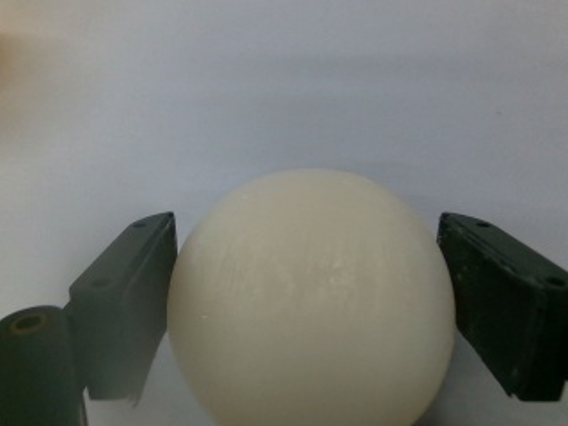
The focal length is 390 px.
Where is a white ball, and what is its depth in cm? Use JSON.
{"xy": [311, 306], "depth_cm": 6.9}
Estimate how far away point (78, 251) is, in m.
0.138
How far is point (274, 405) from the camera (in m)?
0.068
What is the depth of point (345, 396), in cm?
6.7
